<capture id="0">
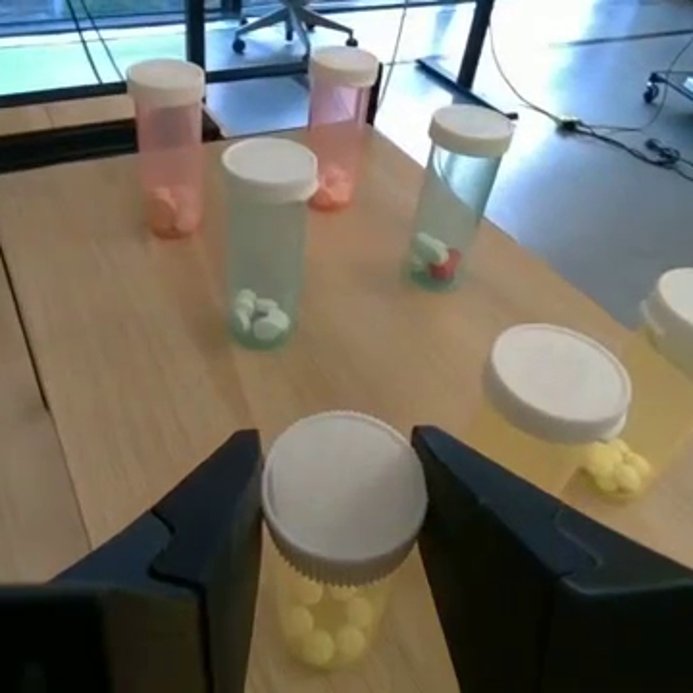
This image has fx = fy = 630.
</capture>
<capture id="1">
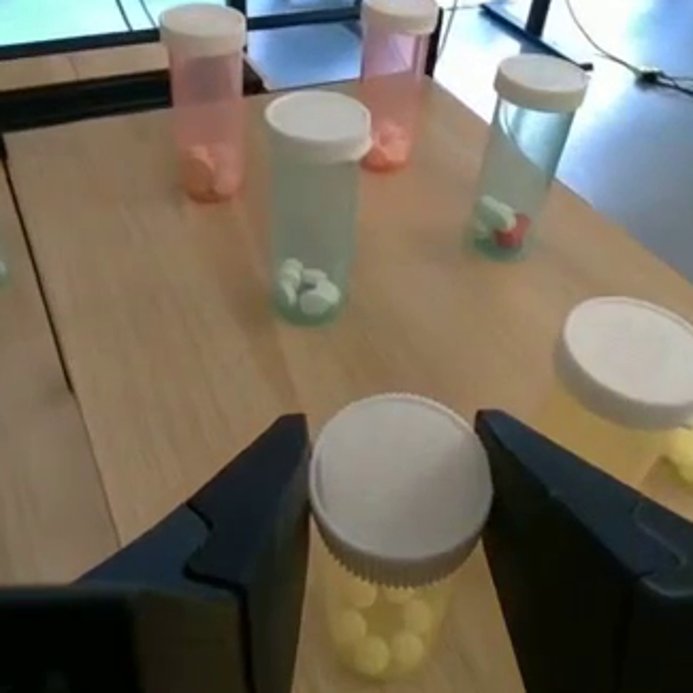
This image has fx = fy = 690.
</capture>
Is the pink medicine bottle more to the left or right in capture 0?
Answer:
left
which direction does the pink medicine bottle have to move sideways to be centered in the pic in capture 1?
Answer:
right
